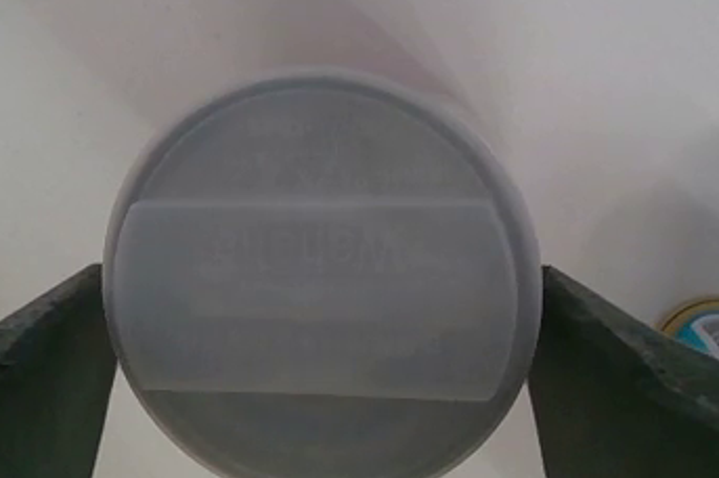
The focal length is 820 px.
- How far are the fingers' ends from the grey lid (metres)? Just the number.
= 0.032
